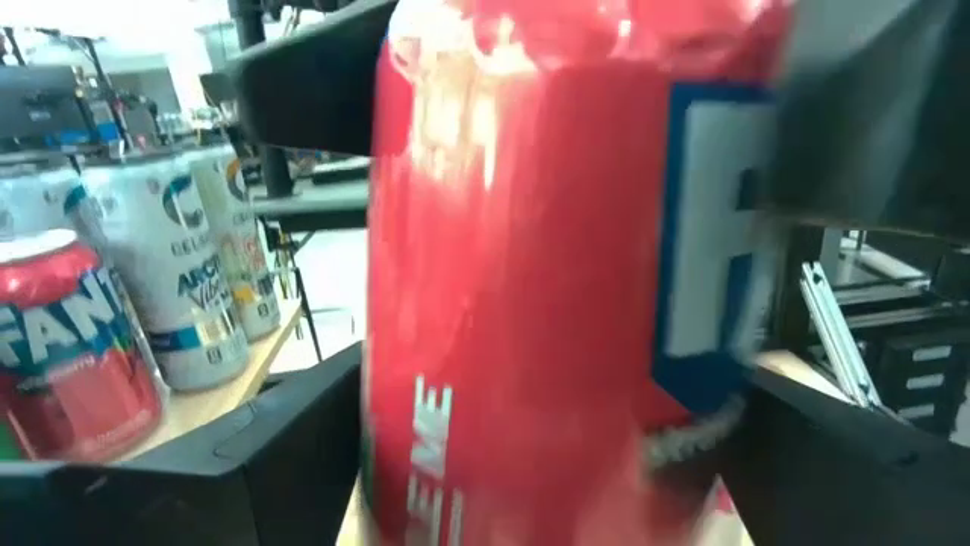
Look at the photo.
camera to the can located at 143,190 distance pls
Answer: 0.284 m.
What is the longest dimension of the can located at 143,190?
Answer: Approximately 0.153 m.
